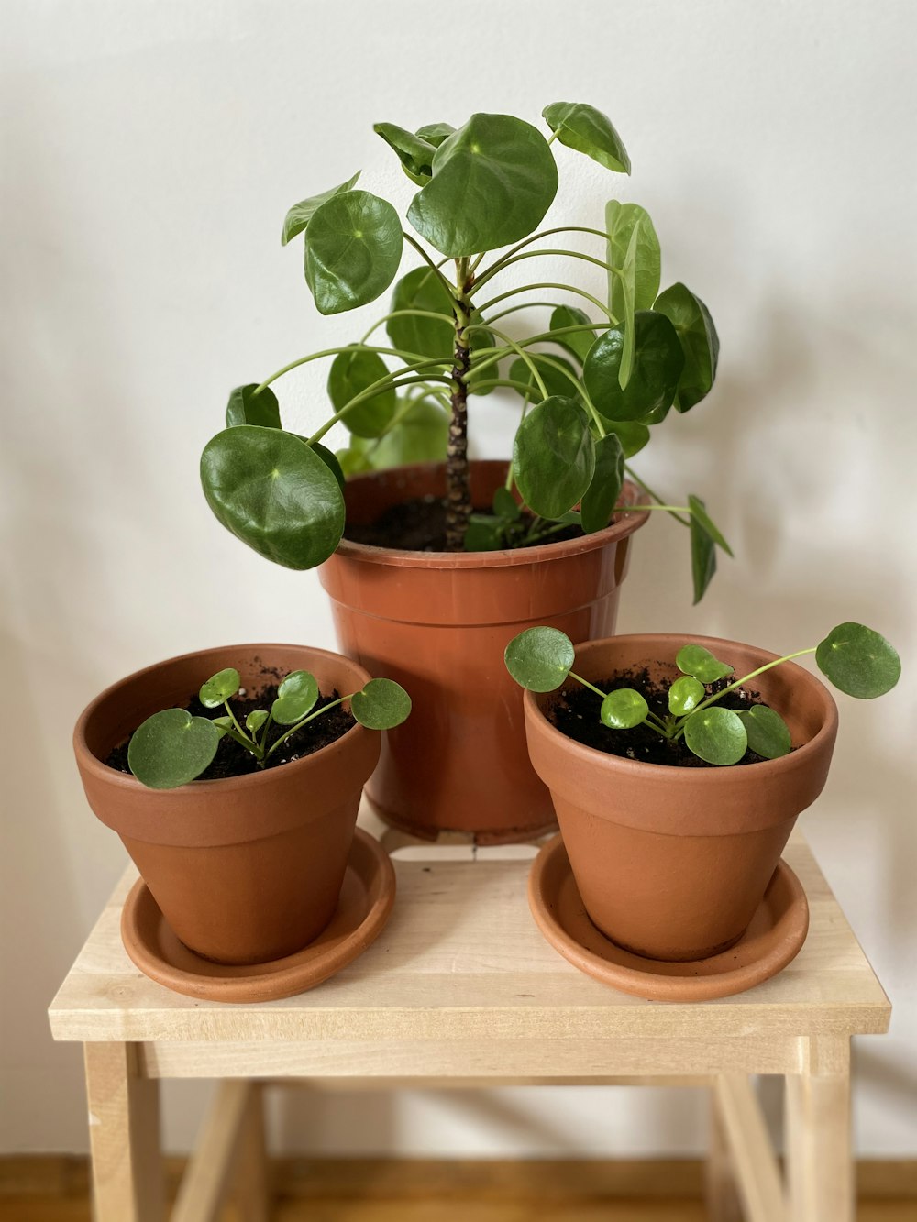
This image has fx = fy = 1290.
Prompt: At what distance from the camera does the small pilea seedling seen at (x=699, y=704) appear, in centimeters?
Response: 54.7

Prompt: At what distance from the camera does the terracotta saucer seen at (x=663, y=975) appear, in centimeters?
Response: 52.8

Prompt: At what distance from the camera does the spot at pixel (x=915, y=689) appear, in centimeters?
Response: 74.9

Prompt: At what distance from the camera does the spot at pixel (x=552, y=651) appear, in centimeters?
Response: 52.3

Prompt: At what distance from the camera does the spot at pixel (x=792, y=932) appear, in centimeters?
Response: 54.1

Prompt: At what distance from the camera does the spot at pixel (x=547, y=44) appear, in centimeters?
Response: 63.7

